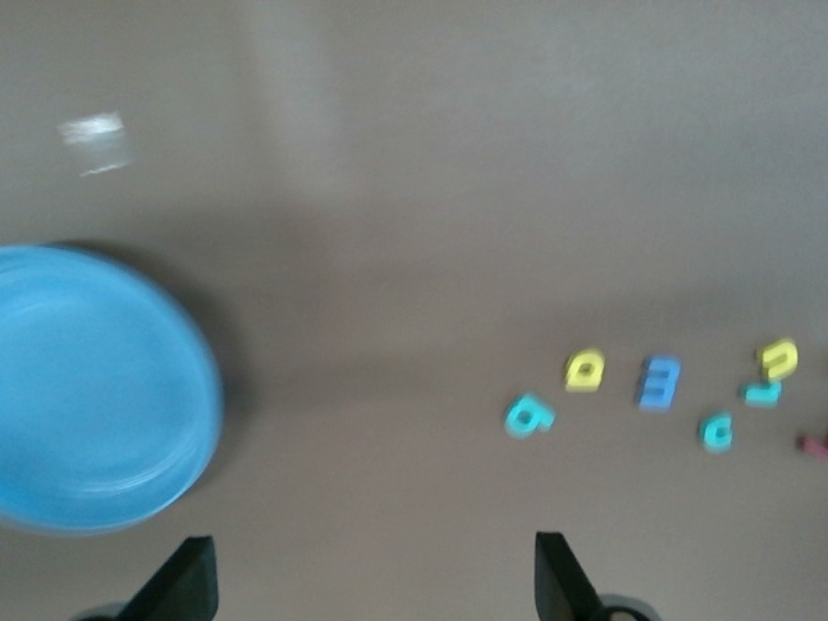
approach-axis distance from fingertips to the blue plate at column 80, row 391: 0.20 m
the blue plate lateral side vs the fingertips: Left
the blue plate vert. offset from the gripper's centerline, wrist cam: Up by 0.01 m
